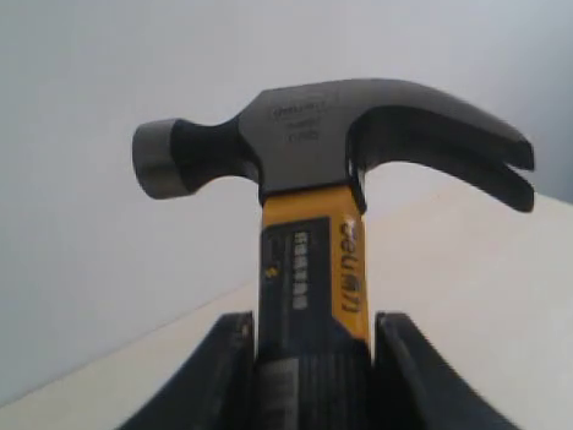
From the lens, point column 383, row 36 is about 639 mm away.
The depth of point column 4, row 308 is 513 mm.
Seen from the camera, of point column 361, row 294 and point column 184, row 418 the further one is point column 361, row 294.
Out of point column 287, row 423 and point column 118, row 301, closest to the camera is point column 287, row 423.
